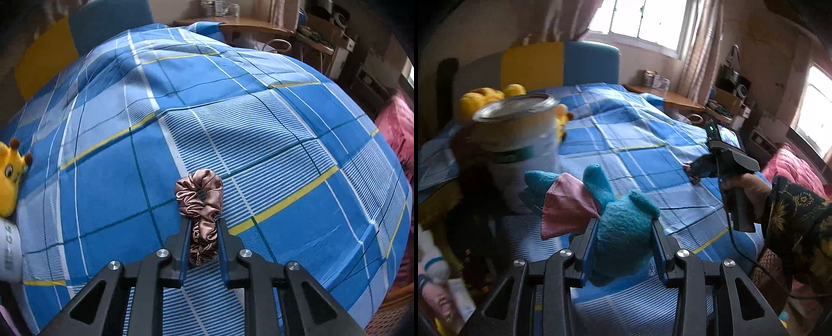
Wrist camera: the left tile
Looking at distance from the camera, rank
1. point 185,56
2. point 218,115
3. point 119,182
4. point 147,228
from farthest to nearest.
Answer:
1. point 185,56
2. point 218,115
3. point 119,182
4. point 147,228

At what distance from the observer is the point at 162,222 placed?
0.13 metres

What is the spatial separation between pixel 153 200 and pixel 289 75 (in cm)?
32.1

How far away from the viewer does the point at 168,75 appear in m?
0.22

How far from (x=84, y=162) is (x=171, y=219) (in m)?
0.14

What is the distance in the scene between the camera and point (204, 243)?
109 millimetres

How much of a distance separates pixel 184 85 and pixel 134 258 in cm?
23.3

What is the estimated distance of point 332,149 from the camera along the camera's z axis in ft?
0.50

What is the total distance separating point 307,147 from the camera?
0.500 ft

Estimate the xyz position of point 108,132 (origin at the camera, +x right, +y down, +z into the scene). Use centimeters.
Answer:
(-12.8, -6.5, 17.9)

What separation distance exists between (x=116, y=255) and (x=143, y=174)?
0.273 ft

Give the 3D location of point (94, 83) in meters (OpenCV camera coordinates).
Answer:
(-0.238, -0.210, 0.237)

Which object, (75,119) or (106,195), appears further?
(75,119)

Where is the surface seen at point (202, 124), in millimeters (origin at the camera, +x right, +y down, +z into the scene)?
(-1, -61, 168)

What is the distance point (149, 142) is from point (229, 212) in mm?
112

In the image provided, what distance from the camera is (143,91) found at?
0.681ft

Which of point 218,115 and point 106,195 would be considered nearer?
point 106,195

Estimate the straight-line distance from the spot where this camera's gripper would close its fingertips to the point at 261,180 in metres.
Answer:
0.06

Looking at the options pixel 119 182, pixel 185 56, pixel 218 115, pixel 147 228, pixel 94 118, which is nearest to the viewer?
pixel 147 228

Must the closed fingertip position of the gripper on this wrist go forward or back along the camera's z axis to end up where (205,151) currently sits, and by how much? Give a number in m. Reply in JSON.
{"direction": "forward", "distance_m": 0.027}

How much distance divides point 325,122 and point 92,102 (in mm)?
396

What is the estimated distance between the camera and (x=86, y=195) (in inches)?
5.64

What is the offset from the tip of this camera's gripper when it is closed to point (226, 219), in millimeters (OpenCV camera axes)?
(18, -4, -1)

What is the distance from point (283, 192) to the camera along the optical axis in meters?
0.13

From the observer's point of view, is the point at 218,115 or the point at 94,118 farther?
the point at 94,118

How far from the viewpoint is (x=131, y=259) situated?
11.5 centimetres

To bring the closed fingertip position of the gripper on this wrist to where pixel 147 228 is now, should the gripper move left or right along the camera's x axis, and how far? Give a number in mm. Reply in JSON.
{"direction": "left", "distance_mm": 50}
